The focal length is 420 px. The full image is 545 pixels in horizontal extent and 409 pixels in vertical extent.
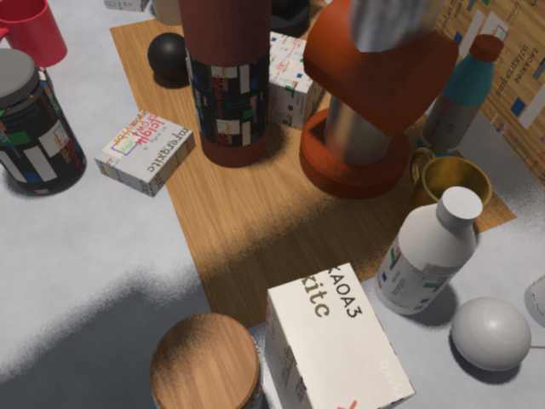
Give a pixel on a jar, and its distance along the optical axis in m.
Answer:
(207, 365), 0.284 m

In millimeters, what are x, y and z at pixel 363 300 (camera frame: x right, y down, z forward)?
(59, 62, 275)

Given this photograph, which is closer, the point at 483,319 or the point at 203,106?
the point at 483,319

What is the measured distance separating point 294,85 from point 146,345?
0.347 metres

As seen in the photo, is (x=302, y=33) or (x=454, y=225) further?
(x=302, y=33)

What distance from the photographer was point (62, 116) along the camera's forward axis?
1.544ft

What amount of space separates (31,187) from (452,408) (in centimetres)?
50.5

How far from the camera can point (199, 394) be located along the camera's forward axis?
0.274 meters

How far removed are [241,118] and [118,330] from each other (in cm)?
25.6

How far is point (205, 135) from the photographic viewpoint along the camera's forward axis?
0.511 m

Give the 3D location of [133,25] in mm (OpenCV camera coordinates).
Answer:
(-233, -301, 708)

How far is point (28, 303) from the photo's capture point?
43.3cm

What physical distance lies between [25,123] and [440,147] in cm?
47.6

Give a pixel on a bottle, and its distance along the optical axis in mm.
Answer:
(461, 97), 474 mm

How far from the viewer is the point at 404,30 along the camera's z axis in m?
0.360

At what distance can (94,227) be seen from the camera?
0.486 meters

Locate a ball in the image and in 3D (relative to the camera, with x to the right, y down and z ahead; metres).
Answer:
(491,333), at (0.191, 0.112, 0.367)

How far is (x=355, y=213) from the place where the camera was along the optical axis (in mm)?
508

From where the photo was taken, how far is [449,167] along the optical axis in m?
0.465

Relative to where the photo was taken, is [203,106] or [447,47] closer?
[447,47]
